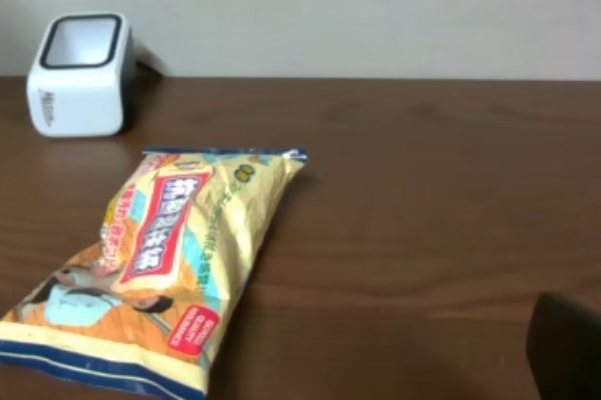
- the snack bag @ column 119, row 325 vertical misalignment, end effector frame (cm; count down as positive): 10.7
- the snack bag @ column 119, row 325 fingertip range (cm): 17.6
